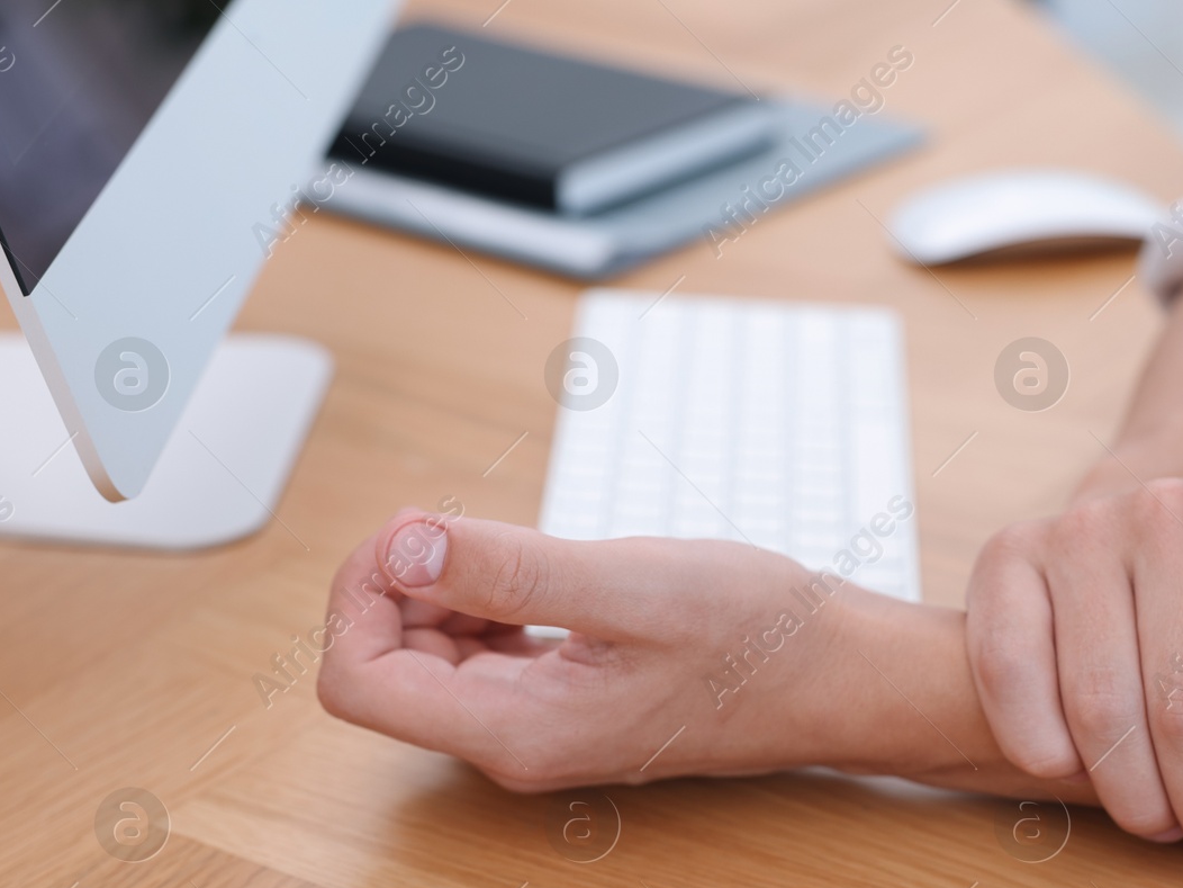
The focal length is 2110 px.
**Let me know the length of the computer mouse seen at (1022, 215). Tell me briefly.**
close to 11.1 cm

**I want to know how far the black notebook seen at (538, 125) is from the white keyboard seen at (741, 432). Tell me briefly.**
About 23.2 cm apart.

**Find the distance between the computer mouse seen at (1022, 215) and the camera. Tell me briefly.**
Close to 86.0 cm.

